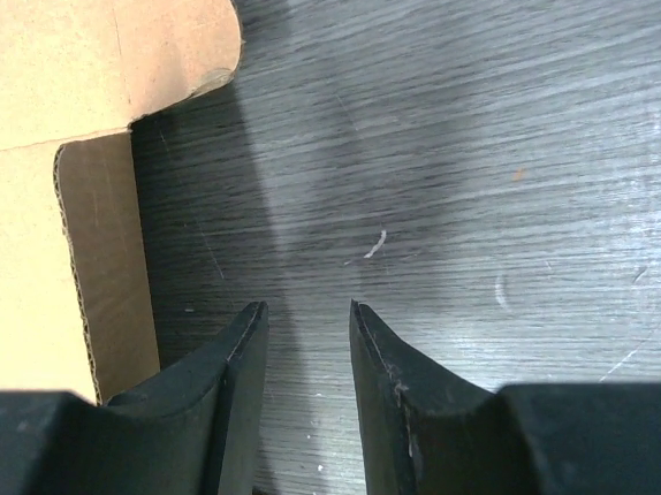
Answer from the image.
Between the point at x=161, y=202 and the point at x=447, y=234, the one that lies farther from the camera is the point at x=161, y=202.
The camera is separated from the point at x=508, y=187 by 130 mm.
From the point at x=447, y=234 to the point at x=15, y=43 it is 166 mm.
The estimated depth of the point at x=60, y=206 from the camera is 130 mm.
